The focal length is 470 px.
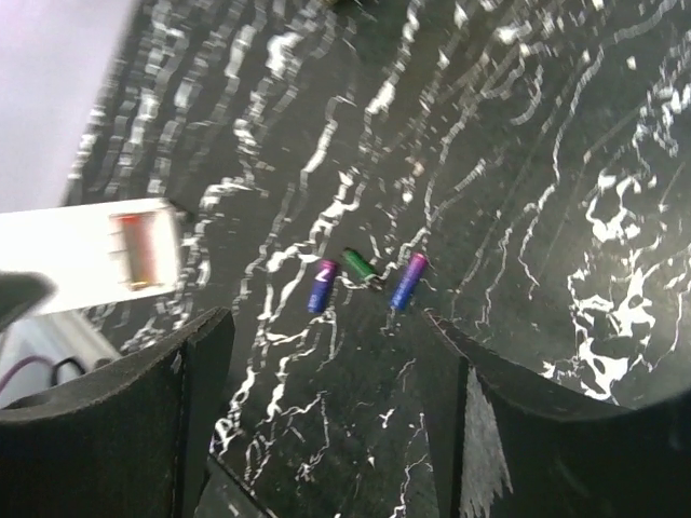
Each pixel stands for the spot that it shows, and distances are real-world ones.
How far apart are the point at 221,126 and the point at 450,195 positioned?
0.813 ft

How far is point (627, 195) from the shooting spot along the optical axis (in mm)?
278

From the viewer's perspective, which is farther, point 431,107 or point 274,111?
point 274,111

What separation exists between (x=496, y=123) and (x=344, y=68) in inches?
5.57

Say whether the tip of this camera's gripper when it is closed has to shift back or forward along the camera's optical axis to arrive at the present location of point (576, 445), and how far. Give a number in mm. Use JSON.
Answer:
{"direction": "back", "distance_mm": 101}

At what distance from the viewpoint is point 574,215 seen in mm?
292

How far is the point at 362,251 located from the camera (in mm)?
367

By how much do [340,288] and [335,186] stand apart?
3.33 inches

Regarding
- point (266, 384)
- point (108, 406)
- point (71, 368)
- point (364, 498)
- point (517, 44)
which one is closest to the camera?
point (108, 406)

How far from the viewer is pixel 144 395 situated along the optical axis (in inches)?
3.24

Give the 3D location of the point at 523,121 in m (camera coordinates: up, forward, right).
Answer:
(0.092, 0.314, 0.119)

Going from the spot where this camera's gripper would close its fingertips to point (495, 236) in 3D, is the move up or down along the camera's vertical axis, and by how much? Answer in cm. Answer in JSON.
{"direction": "up", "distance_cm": 3.4}

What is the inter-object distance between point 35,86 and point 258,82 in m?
0.296

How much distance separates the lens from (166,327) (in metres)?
0.474

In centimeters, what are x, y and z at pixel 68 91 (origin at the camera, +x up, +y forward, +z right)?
(20.4, 56.7, -33.7)

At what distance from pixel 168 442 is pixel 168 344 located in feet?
0.078

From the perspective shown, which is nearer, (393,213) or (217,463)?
(393,213)

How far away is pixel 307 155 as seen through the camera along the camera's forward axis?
403 mm

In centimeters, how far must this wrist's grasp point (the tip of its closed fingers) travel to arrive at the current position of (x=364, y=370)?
21.8

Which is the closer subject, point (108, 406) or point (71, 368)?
point (108, 406)

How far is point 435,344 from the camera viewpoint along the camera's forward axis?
114 mm

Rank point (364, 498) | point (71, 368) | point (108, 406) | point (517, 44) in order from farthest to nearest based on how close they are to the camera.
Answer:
point (71, 368) → point (364, 498) → point (517, 44) → point (108, 406)

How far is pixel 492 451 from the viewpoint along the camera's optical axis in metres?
0.072

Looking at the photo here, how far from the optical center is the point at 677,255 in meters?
0.263

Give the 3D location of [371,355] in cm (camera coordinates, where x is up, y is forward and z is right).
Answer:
(-7.3, 35.3, 2.0)

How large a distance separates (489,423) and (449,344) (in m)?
0.035

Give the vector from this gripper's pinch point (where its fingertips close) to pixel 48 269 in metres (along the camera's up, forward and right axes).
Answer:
(0.014, 0.083, -0.140)
